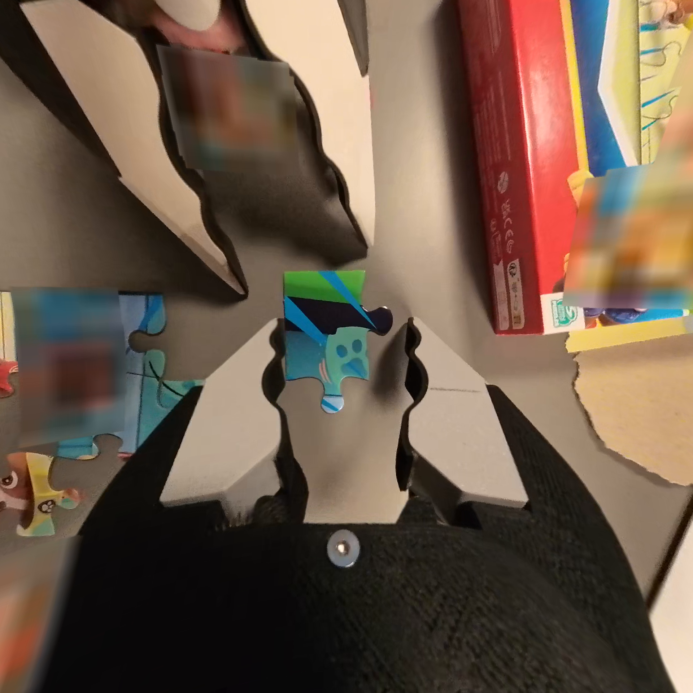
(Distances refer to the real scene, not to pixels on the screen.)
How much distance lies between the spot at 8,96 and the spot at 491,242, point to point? 10.3 in
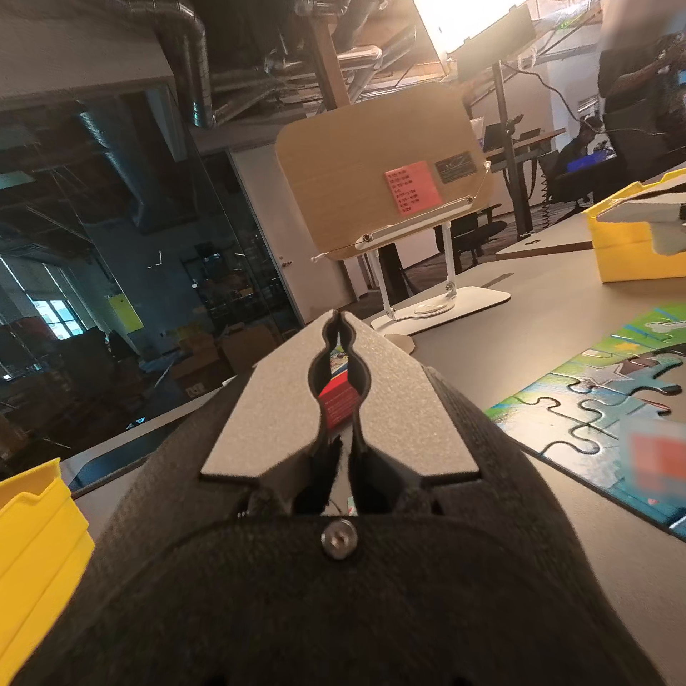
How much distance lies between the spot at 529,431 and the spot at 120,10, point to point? 123.9 in
